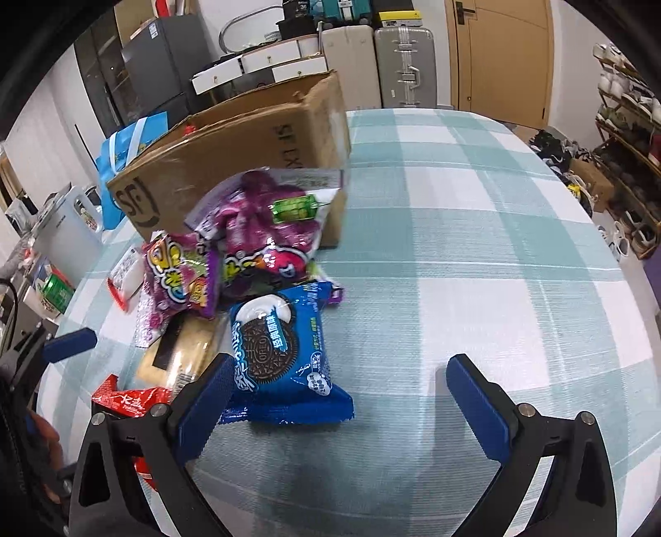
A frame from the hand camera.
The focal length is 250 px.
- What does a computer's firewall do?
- A firewall monitors network traffic and blocks connections that its rules don't allow.
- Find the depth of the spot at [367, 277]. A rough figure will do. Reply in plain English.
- I'd estimate 0.17 m.
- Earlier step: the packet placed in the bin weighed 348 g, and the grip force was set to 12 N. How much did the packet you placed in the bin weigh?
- It weighed 348 g.
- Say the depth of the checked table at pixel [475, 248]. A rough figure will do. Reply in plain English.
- I'd estimate 0.17 m.
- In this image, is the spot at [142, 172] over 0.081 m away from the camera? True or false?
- True
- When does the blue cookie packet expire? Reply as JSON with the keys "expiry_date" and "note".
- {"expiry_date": null, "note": "I can't tell, as no expiry date can be read in the photo."}
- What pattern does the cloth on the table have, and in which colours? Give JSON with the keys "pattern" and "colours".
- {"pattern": "checked", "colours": ["white", "pale blue-green"]}
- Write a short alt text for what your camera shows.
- A robot gripper reaches over a table where colourful snack packets sit beside an open cardboard box.
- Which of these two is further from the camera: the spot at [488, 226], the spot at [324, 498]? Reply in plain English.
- That would be the spot at [488, 226].
